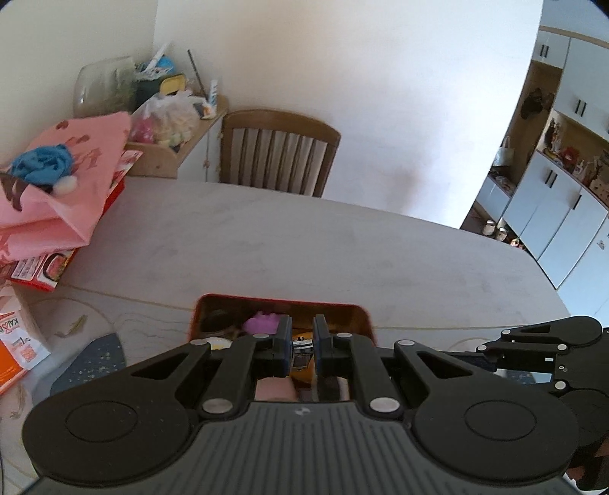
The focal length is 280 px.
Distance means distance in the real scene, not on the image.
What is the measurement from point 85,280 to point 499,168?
3.423 m

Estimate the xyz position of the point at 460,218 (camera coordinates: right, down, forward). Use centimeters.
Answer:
(88.0, -19.4, 139.5)

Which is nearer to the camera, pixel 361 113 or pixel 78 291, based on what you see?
pixel 78 291

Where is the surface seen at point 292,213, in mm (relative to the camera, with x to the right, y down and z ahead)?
(-15, -75, 525)

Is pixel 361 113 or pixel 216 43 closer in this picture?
pixel 216 43

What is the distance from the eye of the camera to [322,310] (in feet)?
0.994

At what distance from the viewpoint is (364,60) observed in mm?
888

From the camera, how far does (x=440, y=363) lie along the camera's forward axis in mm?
80

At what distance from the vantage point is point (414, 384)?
0.237 ft

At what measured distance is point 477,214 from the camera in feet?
8.451

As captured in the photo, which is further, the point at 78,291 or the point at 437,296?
the point at 437,296

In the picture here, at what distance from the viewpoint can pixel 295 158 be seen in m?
1.097

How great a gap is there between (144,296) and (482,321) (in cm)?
52.3

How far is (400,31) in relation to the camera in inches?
31.30

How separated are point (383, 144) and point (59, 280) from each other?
3.936 ft

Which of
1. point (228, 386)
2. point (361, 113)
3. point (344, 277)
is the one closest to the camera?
point (228, 386)

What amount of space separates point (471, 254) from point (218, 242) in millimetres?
522

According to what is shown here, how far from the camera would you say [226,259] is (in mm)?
405

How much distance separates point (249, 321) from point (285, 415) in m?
0.230

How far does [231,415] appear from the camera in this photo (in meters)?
0.055

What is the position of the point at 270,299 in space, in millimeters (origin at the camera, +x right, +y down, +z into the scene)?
(-31, 47, 288)

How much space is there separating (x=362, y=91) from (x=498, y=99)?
26.82 inches

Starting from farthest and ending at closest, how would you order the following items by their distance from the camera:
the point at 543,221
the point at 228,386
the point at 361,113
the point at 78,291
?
the point at 543,221, the point at 361,113, the point at 78,291, the point at 228,386
